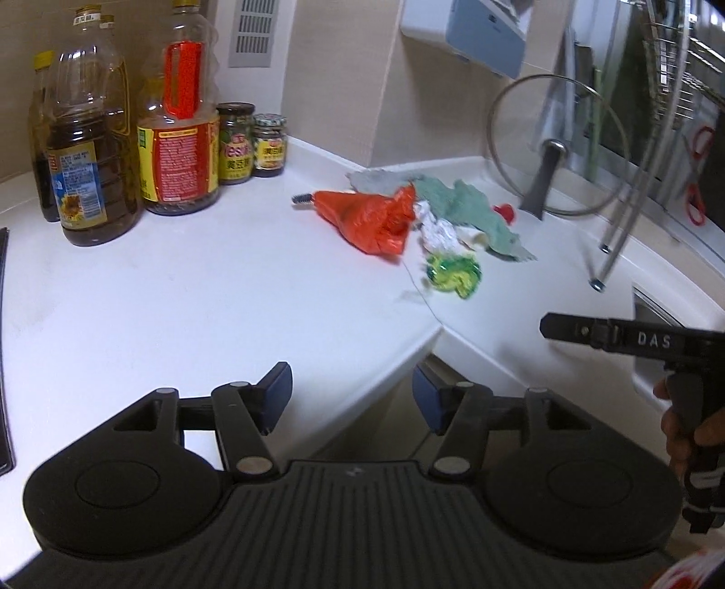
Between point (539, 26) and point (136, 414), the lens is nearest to point (136, 414).
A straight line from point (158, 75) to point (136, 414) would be 39.8cm long.
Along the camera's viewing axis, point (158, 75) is 29.3cm out.
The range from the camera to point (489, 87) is 58.7cm.
